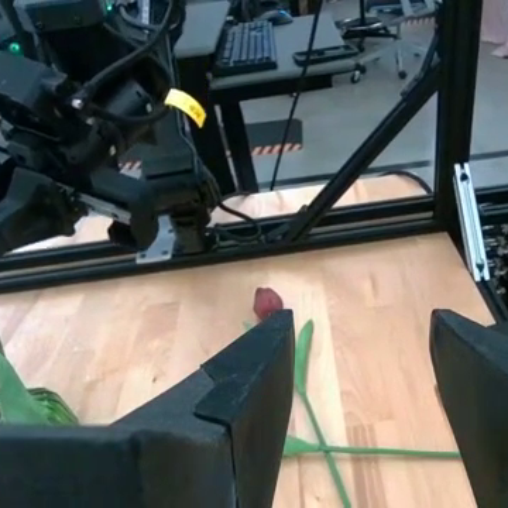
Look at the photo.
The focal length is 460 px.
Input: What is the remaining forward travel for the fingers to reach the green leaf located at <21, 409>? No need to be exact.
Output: The green leaf located at <21, 409>: 6 cm.
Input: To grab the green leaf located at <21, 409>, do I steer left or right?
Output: My answer: left.
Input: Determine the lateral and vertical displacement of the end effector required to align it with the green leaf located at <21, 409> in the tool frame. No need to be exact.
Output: It's 13 cm left and 7 cm down.
